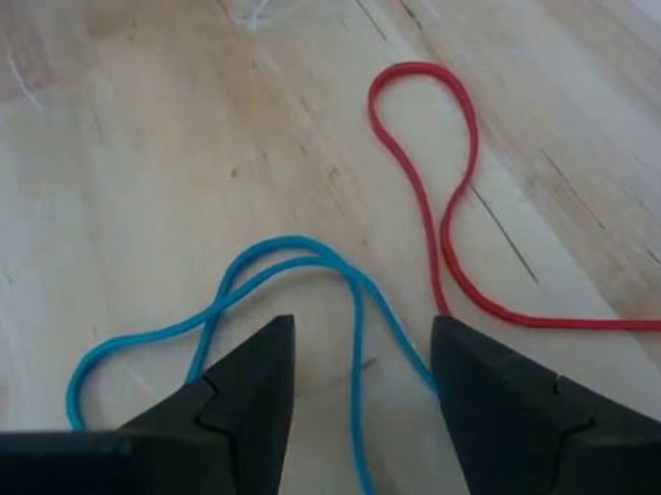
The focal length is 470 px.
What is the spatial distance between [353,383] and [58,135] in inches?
4.46

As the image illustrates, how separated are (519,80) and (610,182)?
4.0 centimetres

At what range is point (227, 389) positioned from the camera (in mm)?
68

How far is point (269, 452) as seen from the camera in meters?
0.076

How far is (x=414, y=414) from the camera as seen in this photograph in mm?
104

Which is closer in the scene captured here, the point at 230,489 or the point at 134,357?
the point at 230,489

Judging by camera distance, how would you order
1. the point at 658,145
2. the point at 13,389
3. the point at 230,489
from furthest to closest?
the point at 658,145, the point at 13,389, the point at 230,489

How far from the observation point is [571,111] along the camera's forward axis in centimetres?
13.6

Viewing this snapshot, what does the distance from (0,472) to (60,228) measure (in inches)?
4.23

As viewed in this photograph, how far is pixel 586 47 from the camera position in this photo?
14.5 centimetres

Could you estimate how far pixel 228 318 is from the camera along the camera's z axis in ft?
0.377

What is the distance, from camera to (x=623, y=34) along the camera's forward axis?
147 mm

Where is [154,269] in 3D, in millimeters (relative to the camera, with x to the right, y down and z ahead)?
(-46, 6, 121)

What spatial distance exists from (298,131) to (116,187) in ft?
0.177

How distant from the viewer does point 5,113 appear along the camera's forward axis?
14.4 cm

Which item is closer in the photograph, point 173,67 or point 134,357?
point 134,357

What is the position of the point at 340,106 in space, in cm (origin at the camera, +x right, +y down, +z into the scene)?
(0.3, -4.2, 14.0)

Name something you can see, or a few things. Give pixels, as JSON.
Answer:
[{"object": "long red band", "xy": [445, 224]}, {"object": "blue band", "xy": [308, 262]}]
